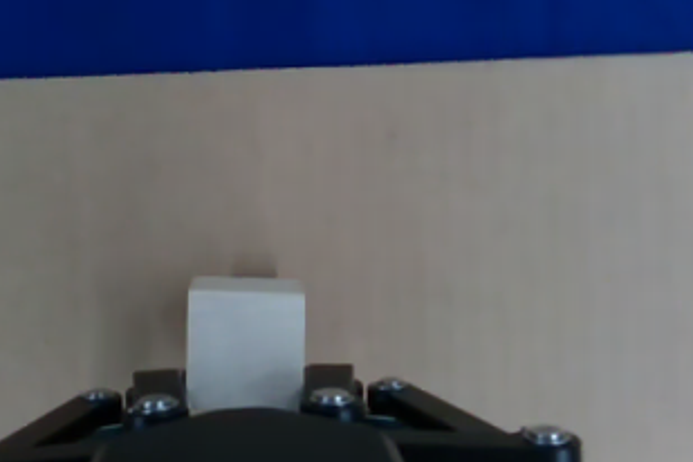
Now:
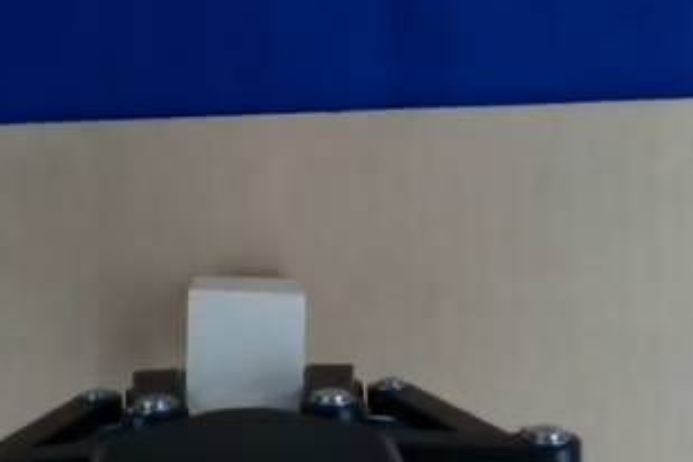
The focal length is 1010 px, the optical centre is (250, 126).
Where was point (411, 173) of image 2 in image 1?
[259, 133]
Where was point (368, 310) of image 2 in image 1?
[217, 266]
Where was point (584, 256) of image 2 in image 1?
[427, 214]
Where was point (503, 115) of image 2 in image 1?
[348, 76]
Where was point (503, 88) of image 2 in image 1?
[350, 51]
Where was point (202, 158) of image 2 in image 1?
[56, 117]
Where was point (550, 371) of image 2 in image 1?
[395, 326]
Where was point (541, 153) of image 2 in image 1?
[385, 113]
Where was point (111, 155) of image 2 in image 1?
out of view
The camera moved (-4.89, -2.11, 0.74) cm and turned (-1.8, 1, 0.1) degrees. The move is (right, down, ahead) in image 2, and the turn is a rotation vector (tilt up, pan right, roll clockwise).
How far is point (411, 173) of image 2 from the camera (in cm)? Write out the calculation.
In image 1: (259, 133)
Lens distortion: small
With the camera's turn undone = (259, 133) rotated by (1.8, -1, -0.1) degrees = (241, 101)
Parallax in x = 241 - 411 = -170 px
Pixels from centre = 241 - 250 = -9 px
Depth = (focal length × move right - pixels from centre × move ahead) / parallax = (1010 × (-4.89) - (-9) × 0.74) / (-170) = (-4938.9 - (-6.66)) / (-170) = -4932.24 / (-170) = 29.0 cm
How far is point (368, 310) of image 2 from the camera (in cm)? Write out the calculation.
In image 1: (217, 266)
Lens distortion: small
With the camera's turn undone = (217, 266) rotated by (1.8, -1, -0.1) degrees = (200, 234)
Parallax in x = 200 - 368 = -168 px
Pixels from centre = 200 - 250 = -50 px
Depth = (focal length × move right - pixels from centre × move ahead) / parallax = (1010 × (-4.89) - (-50) × 0.74) / (-168) = (-4938.9 - (-37)) / (-168) = -4901.9 / (-168) = 29.2 cm
